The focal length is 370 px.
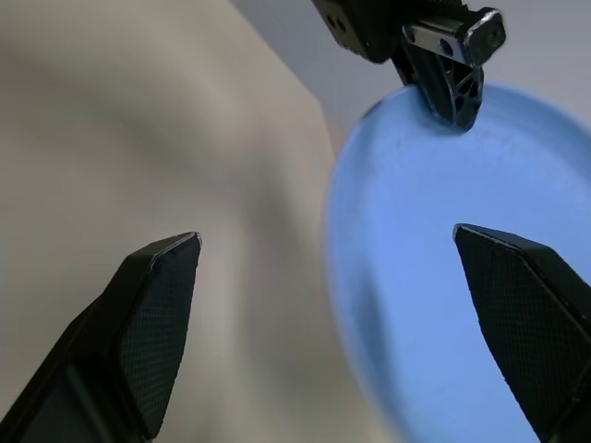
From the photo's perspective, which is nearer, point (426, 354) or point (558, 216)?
point (426, 354)

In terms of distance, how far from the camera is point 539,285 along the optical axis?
6.9 centimetres

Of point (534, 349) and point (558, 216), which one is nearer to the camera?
point (534, 349)

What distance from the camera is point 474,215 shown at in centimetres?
16.6

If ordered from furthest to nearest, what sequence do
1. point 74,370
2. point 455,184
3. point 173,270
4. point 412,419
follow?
point 455,184, point 412,419, point 173,270, point 74,370

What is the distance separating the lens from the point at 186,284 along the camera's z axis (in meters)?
0.09

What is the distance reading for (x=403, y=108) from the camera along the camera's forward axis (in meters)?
0.17

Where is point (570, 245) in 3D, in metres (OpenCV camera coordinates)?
(0.138, 0.012, 0.177)

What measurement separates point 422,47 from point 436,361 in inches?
5.27

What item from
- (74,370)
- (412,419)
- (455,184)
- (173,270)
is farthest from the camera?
(455,184)

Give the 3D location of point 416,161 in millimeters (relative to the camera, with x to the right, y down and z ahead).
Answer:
(58, -27, 167)

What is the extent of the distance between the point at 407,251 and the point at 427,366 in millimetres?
42

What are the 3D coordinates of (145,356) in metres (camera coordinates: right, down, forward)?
(-0.026, 0.025, 0.066)

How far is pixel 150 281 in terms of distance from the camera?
0.07 m

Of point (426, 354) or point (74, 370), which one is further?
point (426, 354)

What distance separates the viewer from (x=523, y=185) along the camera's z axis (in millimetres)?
179

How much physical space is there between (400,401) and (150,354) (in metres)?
0.09

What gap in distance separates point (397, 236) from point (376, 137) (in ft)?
0.16

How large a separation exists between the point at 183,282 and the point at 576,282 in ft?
0.27

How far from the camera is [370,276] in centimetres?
13.3

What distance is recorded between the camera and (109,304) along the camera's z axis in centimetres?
6.5

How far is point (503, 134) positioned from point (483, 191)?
0.03 meters

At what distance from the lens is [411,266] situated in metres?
0.14
